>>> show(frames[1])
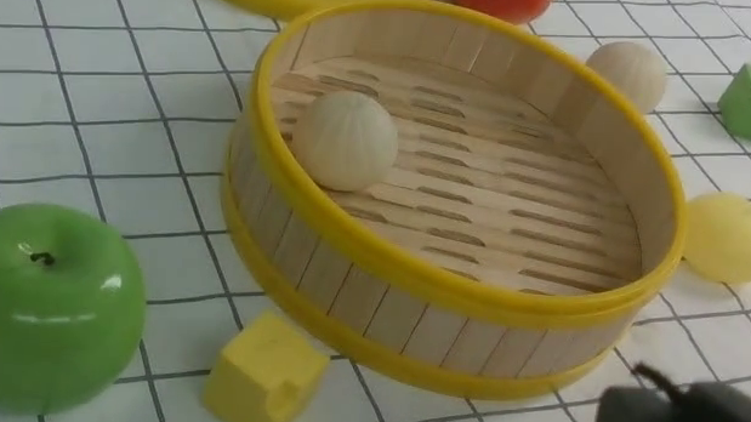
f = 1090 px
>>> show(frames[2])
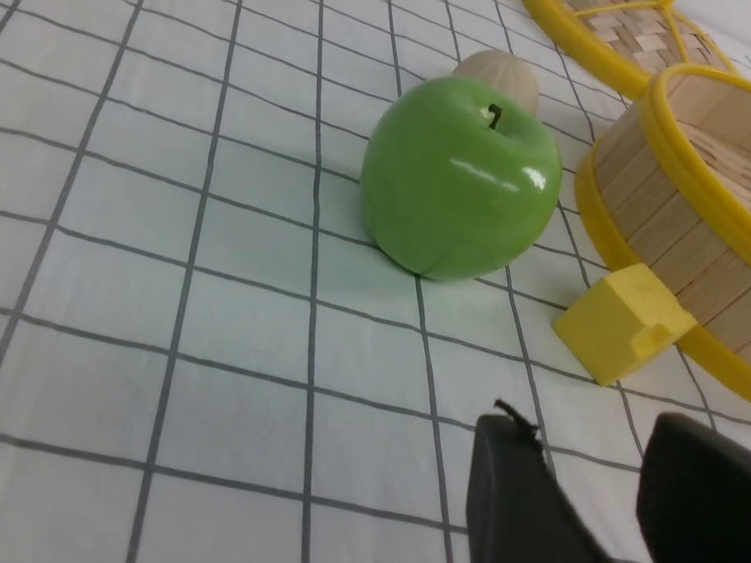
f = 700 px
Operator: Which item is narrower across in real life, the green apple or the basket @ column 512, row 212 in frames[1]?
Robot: the green apple
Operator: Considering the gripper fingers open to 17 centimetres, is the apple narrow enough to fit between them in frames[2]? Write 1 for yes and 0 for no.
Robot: 1
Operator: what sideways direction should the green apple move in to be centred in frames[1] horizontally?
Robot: right
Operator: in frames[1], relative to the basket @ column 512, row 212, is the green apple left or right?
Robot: left
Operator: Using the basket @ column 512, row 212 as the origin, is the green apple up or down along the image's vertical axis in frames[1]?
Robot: down
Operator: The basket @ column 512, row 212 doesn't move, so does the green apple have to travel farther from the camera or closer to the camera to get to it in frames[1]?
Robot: farther
